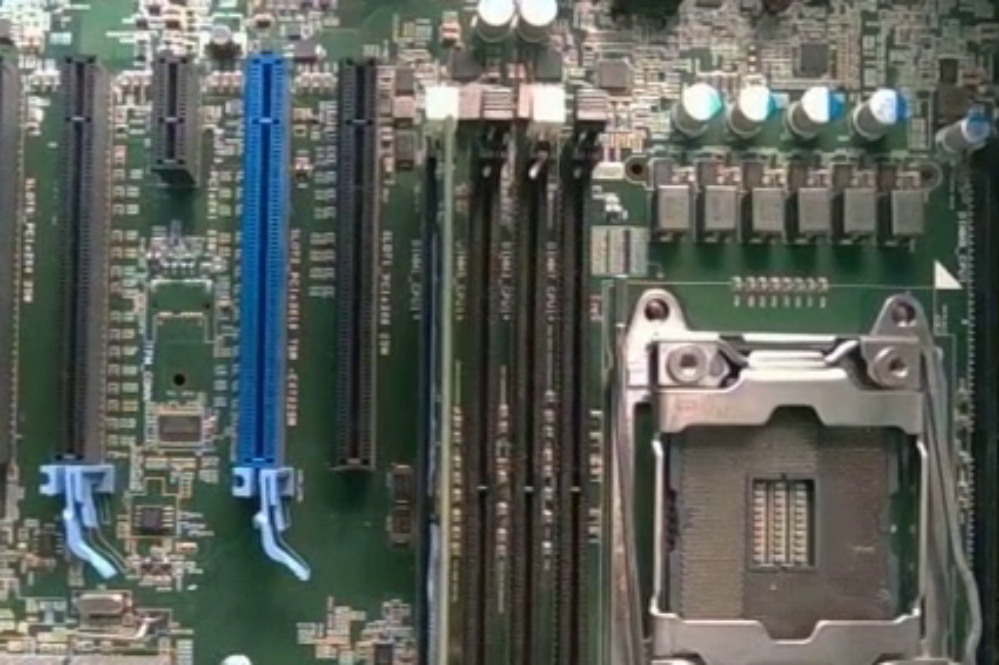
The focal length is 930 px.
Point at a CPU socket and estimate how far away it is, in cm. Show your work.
Location: (779, 546)
Endpoints: (612, 521), (934, 524)
Apparent span = sqrt((934 - 612)^2 + (524 - 521)^2) = 322 px
Real span: about 7.1 cm
Depth = focal length * real span / apparent span = 930 * 7.1 / 322 = 20.5 cm
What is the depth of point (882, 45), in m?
0.211
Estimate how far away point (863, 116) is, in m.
0.206
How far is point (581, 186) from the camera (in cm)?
20.6
